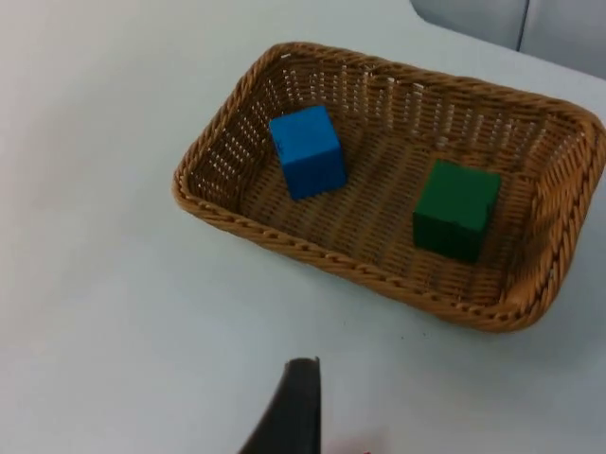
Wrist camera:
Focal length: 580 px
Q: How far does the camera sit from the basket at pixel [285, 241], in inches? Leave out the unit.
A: 16.3
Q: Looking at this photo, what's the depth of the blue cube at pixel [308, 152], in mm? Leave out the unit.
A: 453
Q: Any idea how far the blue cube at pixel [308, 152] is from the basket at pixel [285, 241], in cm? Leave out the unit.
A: 8.2
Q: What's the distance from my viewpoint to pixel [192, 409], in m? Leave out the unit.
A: 0.426
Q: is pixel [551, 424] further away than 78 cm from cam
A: No
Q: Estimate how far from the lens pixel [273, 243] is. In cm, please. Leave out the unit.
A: 41.6
